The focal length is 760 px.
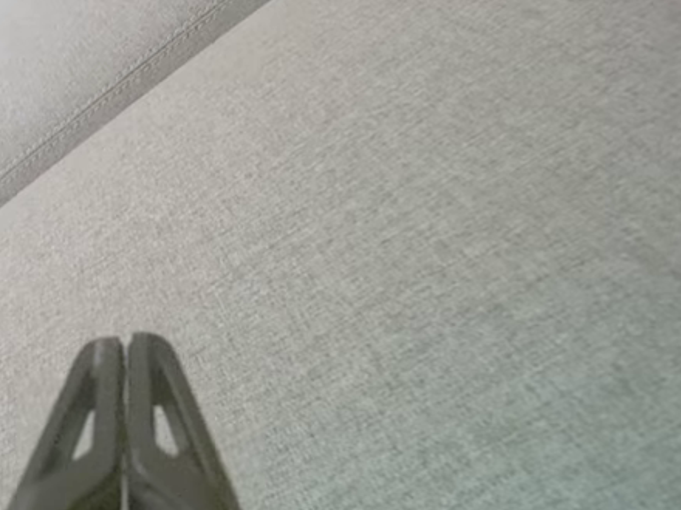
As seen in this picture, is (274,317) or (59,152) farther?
(59,152)

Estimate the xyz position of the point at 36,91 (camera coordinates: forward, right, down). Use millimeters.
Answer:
(549, -225, -126)

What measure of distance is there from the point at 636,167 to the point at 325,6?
0.584 feet

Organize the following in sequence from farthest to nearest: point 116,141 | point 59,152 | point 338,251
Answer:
point 59,152, point 116,141, point 338,251

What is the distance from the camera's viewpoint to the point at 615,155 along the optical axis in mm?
202

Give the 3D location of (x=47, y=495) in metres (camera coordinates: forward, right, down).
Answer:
(0.070, -0.028, 0.024)

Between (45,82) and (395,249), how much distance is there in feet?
1.427

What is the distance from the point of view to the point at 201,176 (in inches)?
10.90

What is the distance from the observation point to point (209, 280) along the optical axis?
9.12 inches

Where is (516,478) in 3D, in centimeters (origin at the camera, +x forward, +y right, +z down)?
(15.6, 3.2, 4.2)

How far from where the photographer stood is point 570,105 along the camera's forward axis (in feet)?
0.719

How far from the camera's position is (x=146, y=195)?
0.949 ft

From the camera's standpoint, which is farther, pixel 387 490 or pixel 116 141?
pixel 116 141

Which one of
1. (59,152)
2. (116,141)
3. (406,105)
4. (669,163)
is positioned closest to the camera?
(669,163)

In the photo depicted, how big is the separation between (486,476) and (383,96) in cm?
14.0

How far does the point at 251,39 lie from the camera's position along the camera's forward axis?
1.176 feet

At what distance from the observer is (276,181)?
0.252 metres

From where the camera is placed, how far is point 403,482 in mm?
163

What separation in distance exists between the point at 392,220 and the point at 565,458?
8.2 centimetres

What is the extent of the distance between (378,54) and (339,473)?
0.526 ft

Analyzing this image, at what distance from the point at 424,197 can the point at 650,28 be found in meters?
0.071

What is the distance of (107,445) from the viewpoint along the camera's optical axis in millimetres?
78

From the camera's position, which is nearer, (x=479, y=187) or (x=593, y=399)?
(x=593, y=399)
